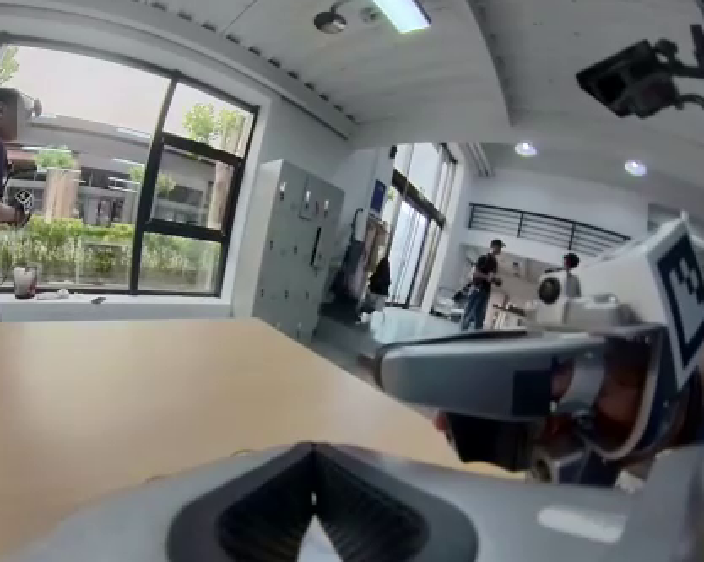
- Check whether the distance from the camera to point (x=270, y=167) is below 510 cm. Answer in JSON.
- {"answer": true}
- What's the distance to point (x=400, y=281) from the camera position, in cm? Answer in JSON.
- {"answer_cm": 566.5}
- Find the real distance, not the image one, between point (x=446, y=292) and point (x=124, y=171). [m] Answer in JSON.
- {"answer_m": 6.757}
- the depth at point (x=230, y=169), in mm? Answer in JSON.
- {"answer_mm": 2315}
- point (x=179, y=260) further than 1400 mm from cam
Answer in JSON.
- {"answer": true}
